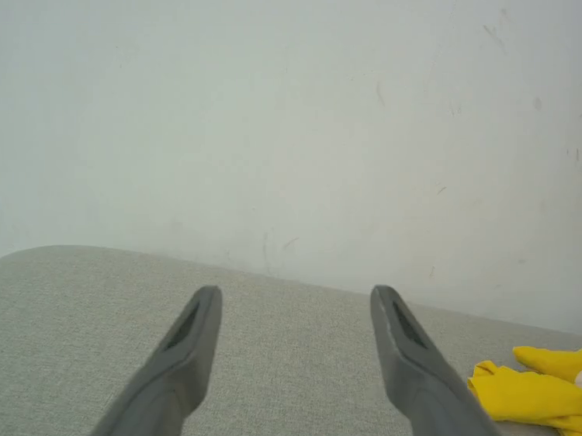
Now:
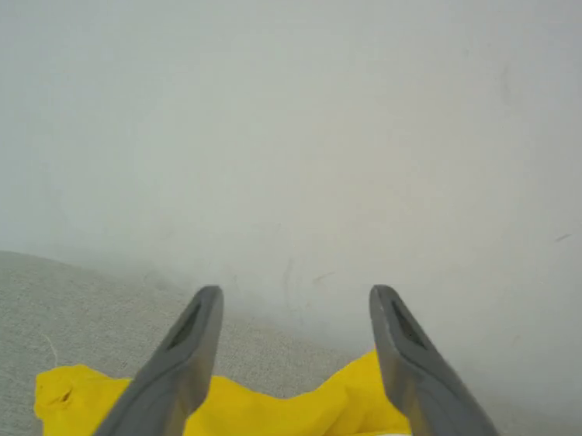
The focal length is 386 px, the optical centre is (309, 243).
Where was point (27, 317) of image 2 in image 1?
[99, 270]
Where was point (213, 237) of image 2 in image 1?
[209, 224]
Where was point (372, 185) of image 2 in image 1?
[312, 170]
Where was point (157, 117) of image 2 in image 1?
[162, 144]
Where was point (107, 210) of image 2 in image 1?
[130, 216]
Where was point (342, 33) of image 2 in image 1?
[276, 76]
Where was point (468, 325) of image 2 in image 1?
[396, 261]
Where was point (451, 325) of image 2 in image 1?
[384, 263]
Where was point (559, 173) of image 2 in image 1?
[428, 145]
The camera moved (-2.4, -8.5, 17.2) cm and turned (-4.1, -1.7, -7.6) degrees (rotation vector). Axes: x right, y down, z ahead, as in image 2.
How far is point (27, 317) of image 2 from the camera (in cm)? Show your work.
In image 1: (99, 270)
Lens distortion: small
Without the rotation = (99, 270) rotated by (4.1, 1.7, 7.6) degrees = (114, 215)
Shift in y = 215 - 317 = -102 px
Pixels from centre = 215 - 243 = -28 px
Depth = (focal length · move down - pixels from centre · move ahead) / shift = (386 · (-8.5) - (-28) · 17.2) / (-102) = (-3281 - (-481.6)) / (-102) = -2799.4 / (-102) = 27.4 cm
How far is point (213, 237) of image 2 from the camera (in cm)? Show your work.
In image 1: (209, 224)
Lens distortion: small
Without the rotation = (209, 224) rotated by (4.1, 1.7, 7.6) degrees = (226, 184)
Shift in y = 184 - 237 = -53 px
Pixels from centre = 184 - 243 = -59 px
Depth = (focal length · move down - pixels from centre · move ahead) / shift = (386 · (-8.5) - (-59) · 17.2) / (-53) = (-3281 - (-1014.8)) / (-53) = -2266.2 / (-53) = 42.8 cm
